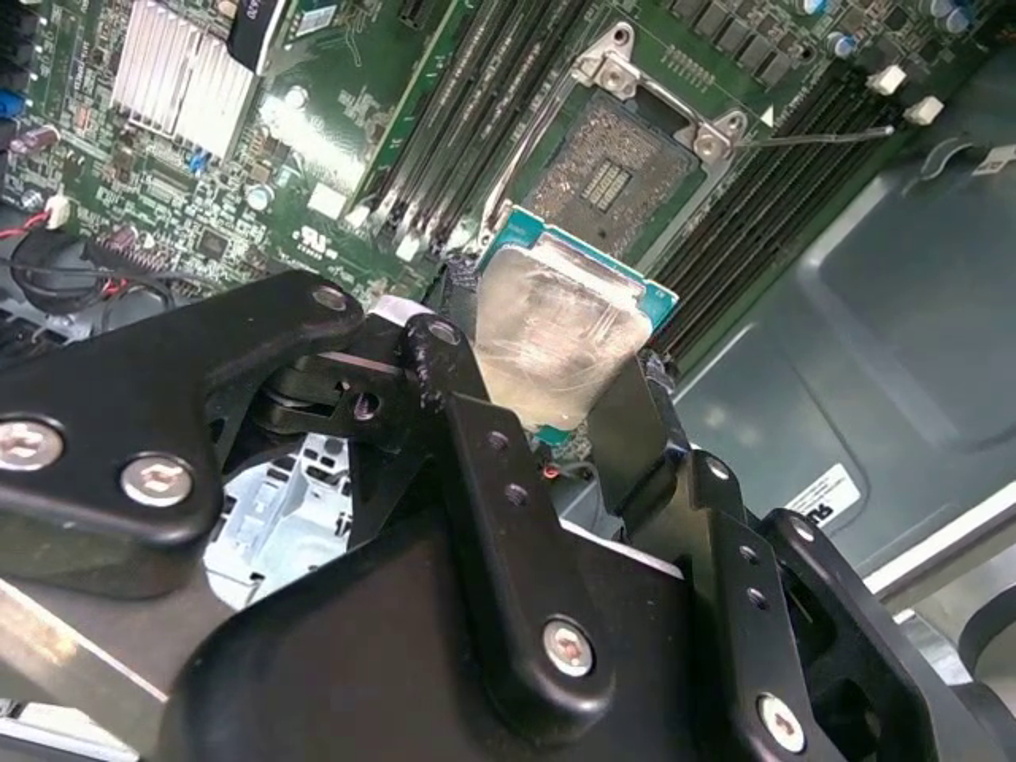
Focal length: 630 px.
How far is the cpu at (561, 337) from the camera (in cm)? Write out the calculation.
Actual span: about 3.9 cm
Opposite edges: (477, 290), (616, 369)
Span in the image = sqrt((616 - 477)^2 + (369 - 290)^2) = 160 px
Distance from the camera = focal length * actual span / span in the image = 630 * 3.9 / 160 = 15.4 cm
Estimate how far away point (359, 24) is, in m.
0.227
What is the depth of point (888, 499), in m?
0.187
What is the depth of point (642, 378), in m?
0.144
